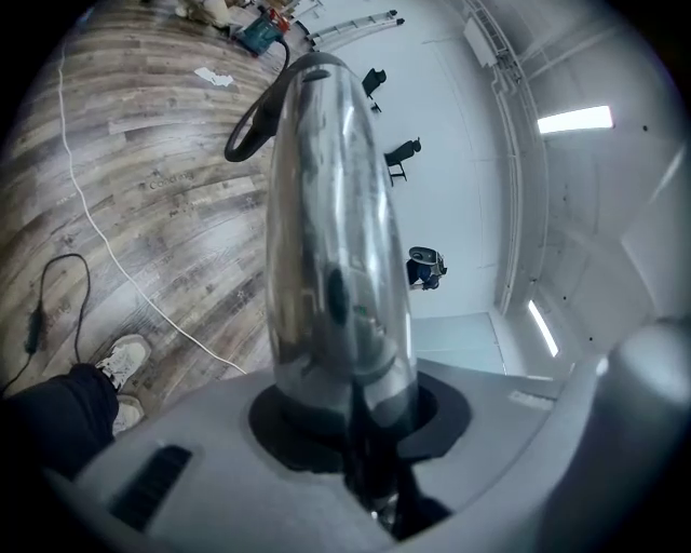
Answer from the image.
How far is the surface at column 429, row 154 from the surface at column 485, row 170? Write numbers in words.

four feet

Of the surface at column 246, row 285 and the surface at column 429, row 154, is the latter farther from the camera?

yes

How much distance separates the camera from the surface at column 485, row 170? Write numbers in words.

seven feet

